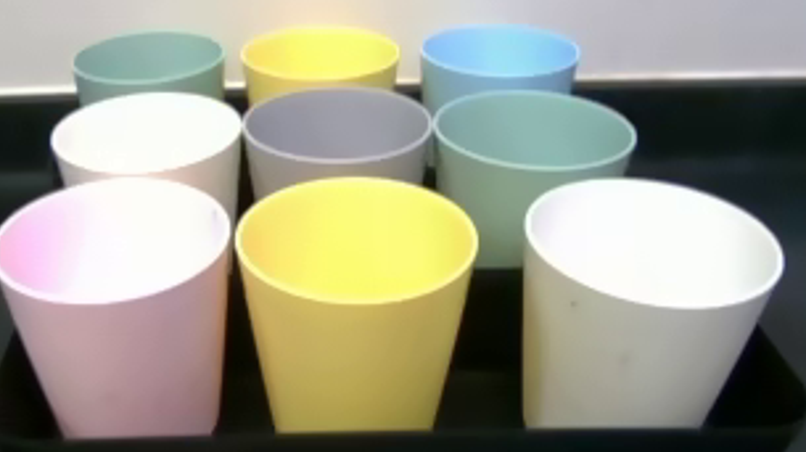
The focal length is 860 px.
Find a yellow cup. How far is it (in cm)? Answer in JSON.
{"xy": [358, 247], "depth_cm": 33.8}
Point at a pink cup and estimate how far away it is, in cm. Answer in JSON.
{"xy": [112, 252], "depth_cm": 33.3}
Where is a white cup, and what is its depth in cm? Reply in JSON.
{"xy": [651, 260], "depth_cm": 33.1}
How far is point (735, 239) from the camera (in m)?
0.31
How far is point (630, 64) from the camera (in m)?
0.57
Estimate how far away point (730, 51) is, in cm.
56.3
